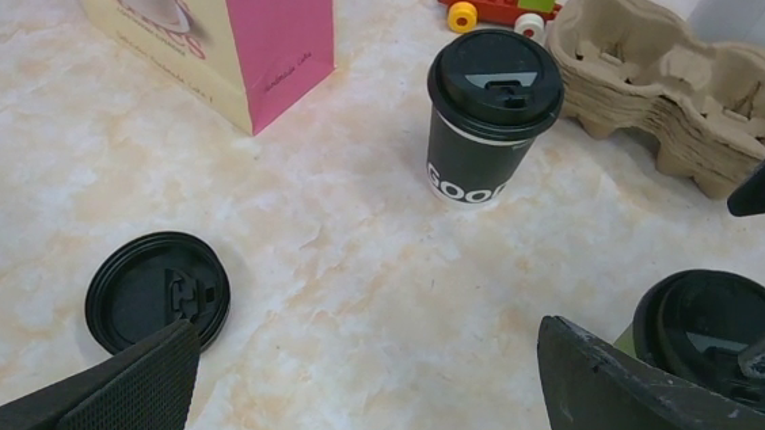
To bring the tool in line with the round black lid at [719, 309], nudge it right.
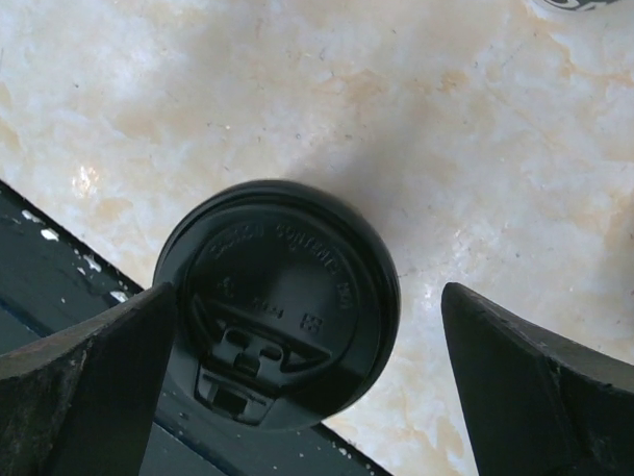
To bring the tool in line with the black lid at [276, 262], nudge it left.
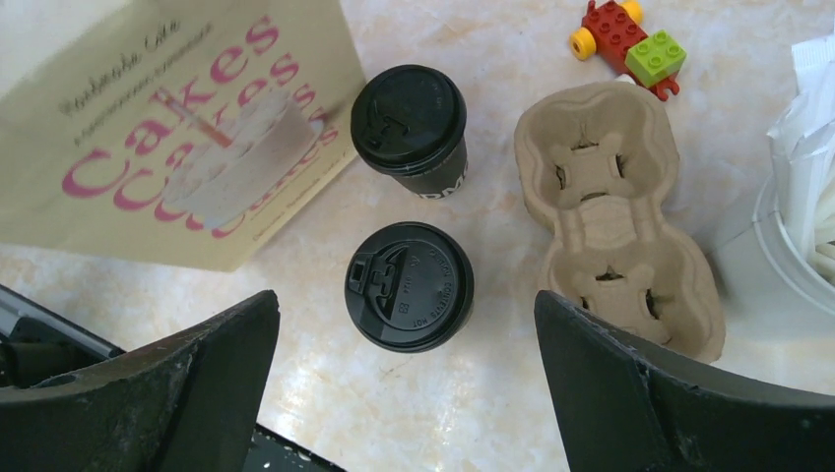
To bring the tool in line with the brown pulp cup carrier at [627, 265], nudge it right.
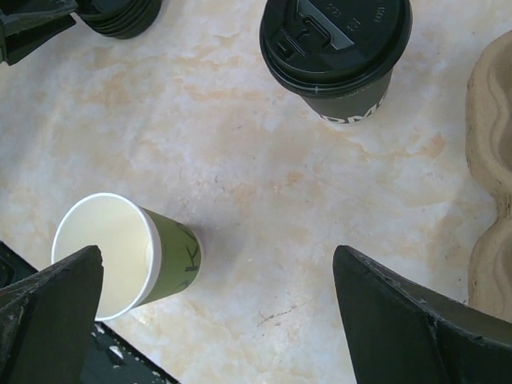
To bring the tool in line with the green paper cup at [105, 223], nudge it left.
